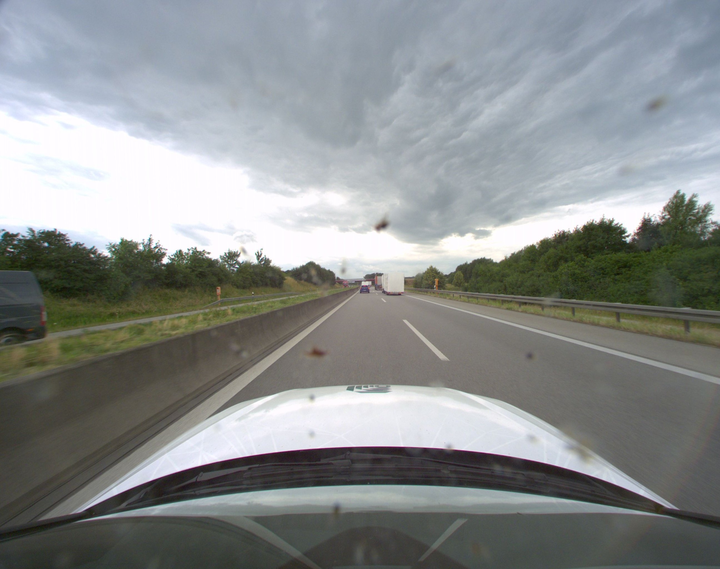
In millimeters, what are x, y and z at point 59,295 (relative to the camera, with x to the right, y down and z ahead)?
(-10270, 407, 9068)

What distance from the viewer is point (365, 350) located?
627 cm

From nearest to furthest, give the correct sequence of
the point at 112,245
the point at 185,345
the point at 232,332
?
1. the point at 185,345
2. the point at 232,332
3. the point at 112,245

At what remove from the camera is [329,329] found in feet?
30.1

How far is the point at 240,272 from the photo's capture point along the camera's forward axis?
4871cm

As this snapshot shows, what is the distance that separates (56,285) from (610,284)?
43946 millimetres

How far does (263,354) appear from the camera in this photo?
6.00 metres

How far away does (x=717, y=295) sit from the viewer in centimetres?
2138

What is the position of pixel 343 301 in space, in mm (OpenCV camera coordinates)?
(-1983, 1689, 24930)

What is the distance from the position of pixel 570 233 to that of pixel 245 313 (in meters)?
64.3

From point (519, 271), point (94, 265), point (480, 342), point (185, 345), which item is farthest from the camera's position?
point (519, 271)

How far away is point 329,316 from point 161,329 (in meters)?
8.75

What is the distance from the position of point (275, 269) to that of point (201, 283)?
29.7m

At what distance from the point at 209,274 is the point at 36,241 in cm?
1825

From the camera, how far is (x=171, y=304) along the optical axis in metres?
26.7

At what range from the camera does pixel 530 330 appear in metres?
8.41

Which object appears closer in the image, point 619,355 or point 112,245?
point 619,355

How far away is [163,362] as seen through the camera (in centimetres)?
348

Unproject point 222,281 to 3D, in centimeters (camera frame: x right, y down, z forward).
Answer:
(-2161, -14, 4071)

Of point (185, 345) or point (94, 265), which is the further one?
point (94, 265)

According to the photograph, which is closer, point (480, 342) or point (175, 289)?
point (480, 342)

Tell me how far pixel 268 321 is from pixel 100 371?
173 inches

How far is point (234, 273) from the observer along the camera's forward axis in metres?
49.4
